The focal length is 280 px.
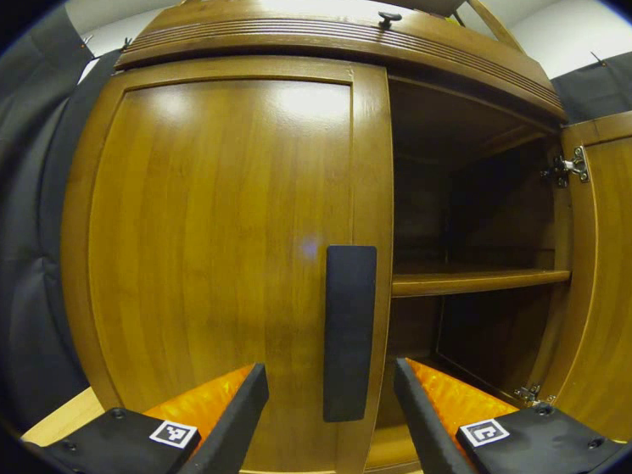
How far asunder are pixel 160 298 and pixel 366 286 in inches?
6.05

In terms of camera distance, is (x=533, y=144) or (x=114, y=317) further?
(x=533, y=144)

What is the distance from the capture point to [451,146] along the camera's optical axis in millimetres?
432

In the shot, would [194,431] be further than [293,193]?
No

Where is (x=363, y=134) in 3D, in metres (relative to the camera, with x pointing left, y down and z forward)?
(-0.038, -0.097, 0.208)

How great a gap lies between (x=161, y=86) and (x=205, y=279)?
202 mm

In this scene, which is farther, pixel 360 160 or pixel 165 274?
pixel 360 160

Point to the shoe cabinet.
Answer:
(330, 27)

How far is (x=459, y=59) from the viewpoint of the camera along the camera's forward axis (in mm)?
215

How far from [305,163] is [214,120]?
0.09m

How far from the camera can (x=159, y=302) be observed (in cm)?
17.9

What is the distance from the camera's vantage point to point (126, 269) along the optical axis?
17.6 cm

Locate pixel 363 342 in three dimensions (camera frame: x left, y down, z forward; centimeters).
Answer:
(-3.1, 7.9, 16.5)

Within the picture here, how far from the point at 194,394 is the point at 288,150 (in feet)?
0.63

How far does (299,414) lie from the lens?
0.19 meters

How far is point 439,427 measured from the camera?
0.07 m

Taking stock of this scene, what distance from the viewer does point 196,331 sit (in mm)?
183

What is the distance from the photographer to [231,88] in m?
0.19
